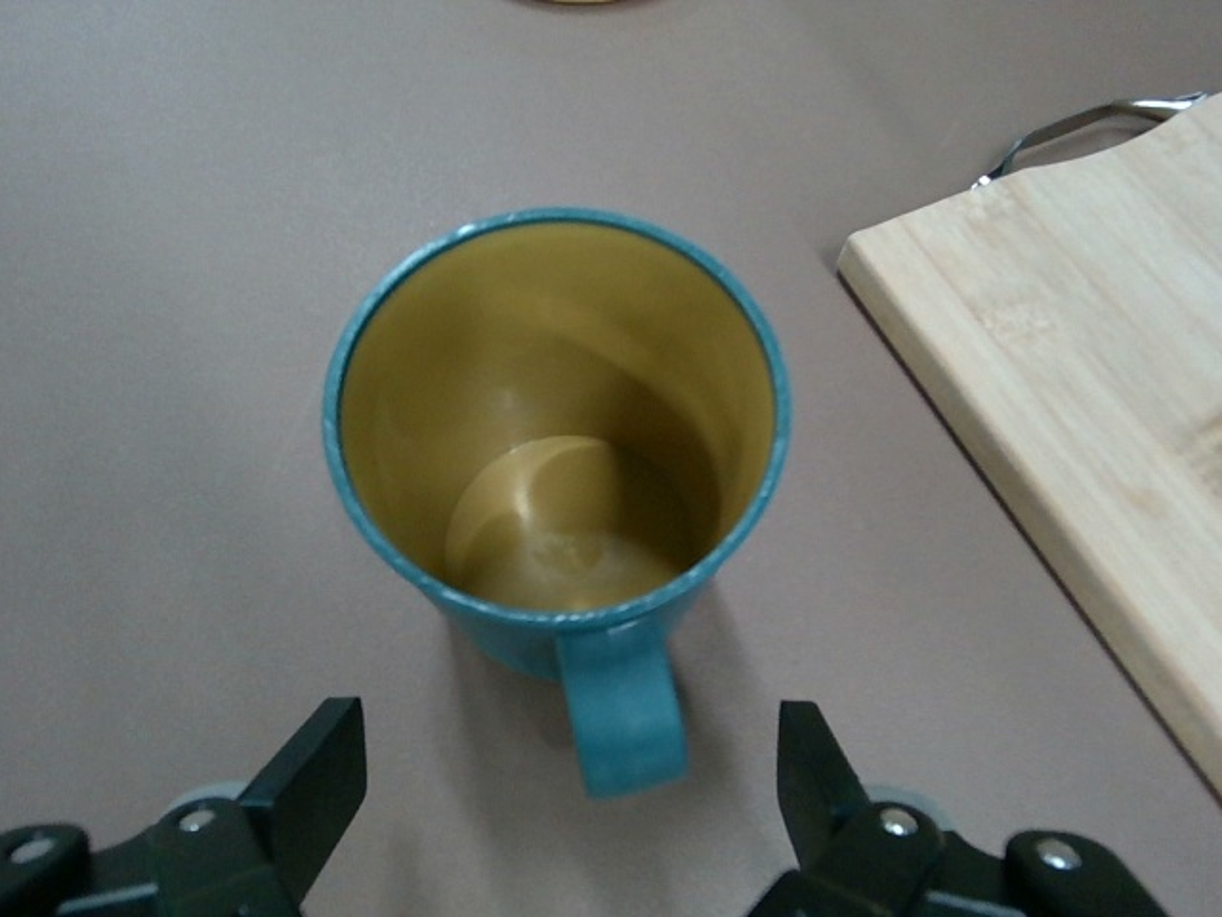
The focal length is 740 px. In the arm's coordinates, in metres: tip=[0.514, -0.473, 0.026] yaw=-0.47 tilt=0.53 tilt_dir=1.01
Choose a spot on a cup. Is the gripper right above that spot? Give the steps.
Cup: pixel (558, 396)
Going straight down, the gripper lands at: (570, 746)
Error right in the image ≈ -0.004 m
Error up in the image ≈ 0.093 m
Image right, in the arm's axes = (cos(yaw), sin(yaw)) = (cos(-0.47), sin(-0.47)) = (0.892, -0.453)
Image up, in the arm's axes = (-sin(yaw), cos(yaw)) = (0.453, 0.892)
Move = error right · image right + error up · image up = -0.004 · (0.892, -0.453) + 0.093 · (0.453, 0.892) = (0.039, 0.085) m
Target = tip + move = (0.514, -0.473) + (0.039, 0.085) = (0.553, -0.388) m
Length of the move = √(0.039² + 0.085²) = 0.094 m
Lined up (within 0.02 m)? 0.094 ≥ 0.02, so no
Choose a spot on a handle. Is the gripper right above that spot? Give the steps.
Handle: pixel (625, 717)
Going straight down, the gripper lands at: (570, 746)
Error right in the image ≈ 0.010 m
Error up in the image ≈ 0.001 m
Image right, in the arm's axes = (cos(yaw), sin(yaw)) = (cos(-0.47), sin(-0.47)) = (0.892, -0.453)
Image up, in the arm's axes = (-sin(yaw), cos(yaw)) = (0.453, 0.892)
Move = error right · image right + error up · image up = 0.010 · (0.892, -0.453) + 0.001 · (0.453, 0.892) = (0.009, -0.004) m
Target = tip + move = (0.514, -0.473) + (0.009, -0.004) = (0.523, -0.477) m
Length of the move = √(0.009² + (-0.004)²) = 0.010 m
Lined up (within 0.02 m)? 0.010 < 0.02, so yes
